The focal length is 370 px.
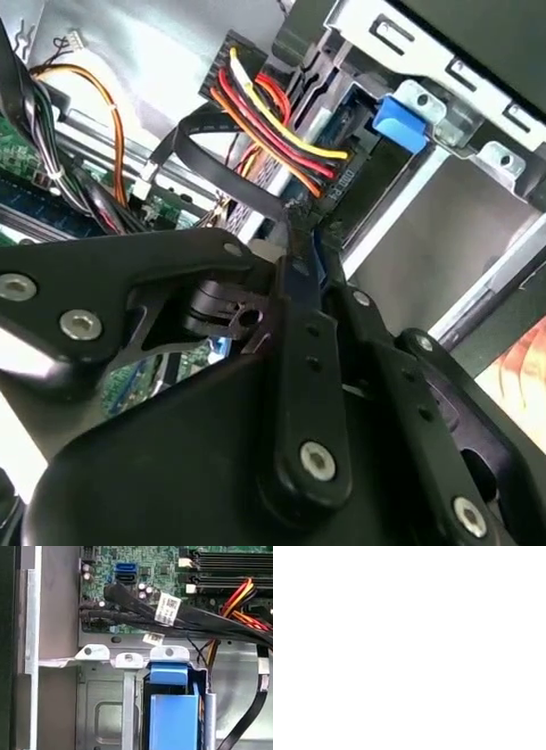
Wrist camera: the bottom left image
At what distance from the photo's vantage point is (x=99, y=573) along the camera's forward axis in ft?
1.02

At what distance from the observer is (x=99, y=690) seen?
32.6cm

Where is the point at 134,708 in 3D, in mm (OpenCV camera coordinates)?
(-1, 28, 171)

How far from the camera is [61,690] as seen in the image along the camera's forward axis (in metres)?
0.28

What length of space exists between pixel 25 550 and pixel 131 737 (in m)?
0.10

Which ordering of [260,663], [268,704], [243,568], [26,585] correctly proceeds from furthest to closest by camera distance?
1. [268,704]
2. [243,568]
3. [260,663]
4. [26,585]

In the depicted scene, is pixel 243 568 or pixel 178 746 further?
pixel 243 568

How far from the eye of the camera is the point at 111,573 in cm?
30.9

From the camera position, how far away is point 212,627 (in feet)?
0.76

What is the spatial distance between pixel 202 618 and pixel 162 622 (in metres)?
0.03

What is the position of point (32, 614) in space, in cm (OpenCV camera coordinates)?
(-4.4, -1.4, 16.0)

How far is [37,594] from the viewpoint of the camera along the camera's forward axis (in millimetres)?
160

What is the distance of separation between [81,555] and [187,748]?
19.6cm

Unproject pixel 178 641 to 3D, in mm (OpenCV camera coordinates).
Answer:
(32, -5, 277)

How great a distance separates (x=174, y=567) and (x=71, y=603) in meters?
0.09

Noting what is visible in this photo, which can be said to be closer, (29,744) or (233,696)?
(29,744)

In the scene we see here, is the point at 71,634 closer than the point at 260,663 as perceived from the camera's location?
No

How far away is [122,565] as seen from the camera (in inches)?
11.95

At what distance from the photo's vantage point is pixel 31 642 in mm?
160

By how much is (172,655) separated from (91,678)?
17.4 cm

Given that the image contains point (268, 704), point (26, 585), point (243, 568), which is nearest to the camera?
point (26, 585)

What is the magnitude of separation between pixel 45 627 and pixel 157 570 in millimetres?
116

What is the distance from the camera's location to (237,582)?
28.9 centimetres
